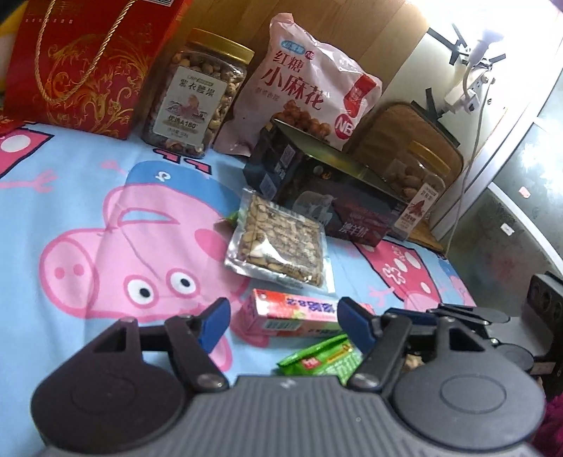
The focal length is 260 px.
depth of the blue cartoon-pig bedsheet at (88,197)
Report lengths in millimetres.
Roughly 163 millimetres.
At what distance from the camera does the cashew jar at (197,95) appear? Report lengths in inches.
Roughly 9.9 inches.
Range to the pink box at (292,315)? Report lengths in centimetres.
Roughly 16.7 centimetres.
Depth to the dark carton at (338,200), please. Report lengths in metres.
Roughly 0.292 metres.
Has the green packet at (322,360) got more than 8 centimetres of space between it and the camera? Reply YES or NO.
YES.
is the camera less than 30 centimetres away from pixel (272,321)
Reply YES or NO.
YES.
